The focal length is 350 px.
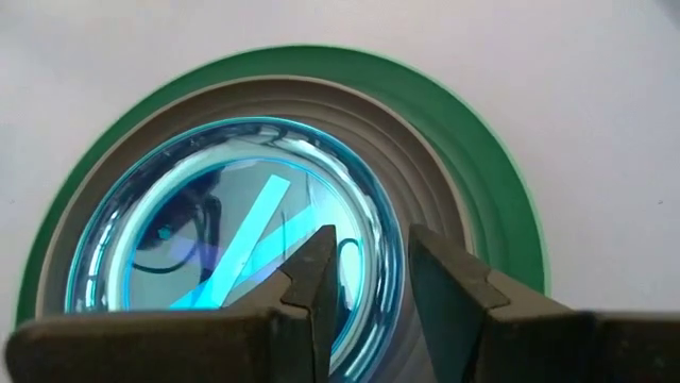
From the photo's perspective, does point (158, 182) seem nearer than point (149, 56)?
Yes

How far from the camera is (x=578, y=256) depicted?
0.629 ft

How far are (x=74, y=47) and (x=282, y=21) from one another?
18.9 centimetres

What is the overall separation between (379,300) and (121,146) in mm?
165

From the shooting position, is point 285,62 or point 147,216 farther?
point 285,62

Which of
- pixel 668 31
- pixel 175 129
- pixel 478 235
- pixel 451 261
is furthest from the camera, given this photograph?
pixel 668 31

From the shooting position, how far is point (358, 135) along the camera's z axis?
7.64 inches

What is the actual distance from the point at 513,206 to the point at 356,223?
0.08 metres

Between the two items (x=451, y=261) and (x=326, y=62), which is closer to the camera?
(x=451, y=261)

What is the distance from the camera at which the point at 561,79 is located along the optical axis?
0.24 metres

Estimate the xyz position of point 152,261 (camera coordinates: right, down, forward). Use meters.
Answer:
(-0.099, 0.037, 0.183)

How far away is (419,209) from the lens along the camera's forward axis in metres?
0.18

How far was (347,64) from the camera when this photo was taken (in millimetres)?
220

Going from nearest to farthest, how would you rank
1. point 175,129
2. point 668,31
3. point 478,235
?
point 478,235 < point 175,129 < point 668,31

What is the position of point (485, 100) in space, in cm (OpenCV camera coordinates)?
(10.4, -6.4, 24.2)

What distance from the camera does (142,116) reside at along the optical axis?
0.683ft

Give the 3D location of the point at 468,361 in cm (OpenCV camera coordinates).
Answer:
(2.6, 3.4, 6.9)

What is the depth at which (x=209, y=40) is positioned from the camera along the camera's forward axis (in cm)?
29.5

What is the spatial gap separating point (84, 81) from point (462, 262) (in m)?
0.34

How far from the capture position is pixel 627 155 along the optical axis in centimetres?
21.6

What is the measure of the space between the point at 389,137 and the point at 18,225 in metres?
0.26

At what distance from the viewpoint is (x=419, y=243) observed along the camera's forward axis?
94mm
